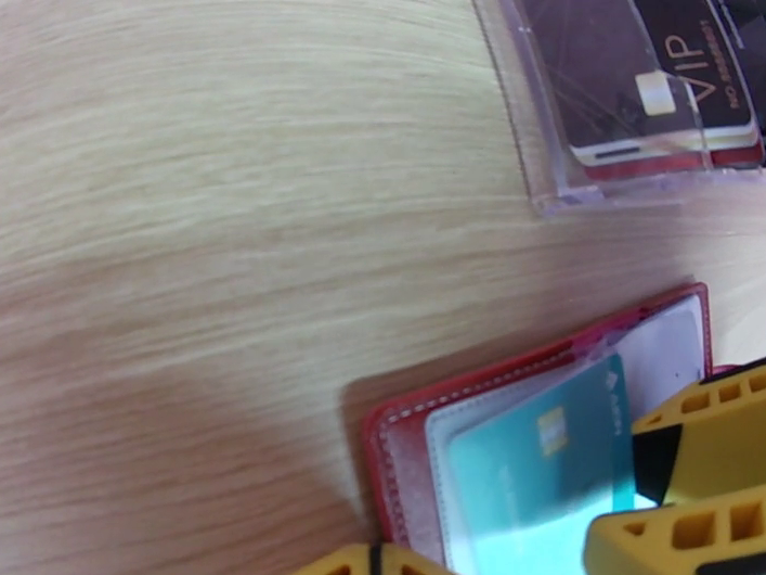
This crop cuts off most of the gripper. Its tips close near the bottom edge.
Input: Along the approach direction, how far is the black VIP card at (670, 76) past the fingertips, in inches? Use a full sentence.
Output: Only counting the approach direction, the black VIP card at (670, 76) is forward of the fingertip plane by 1.7 inches.
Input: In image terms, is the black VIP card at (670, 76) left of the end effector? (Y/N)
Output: N
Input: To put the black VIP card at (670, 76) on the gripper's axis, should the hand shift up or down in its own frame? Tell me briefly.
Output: Go up.
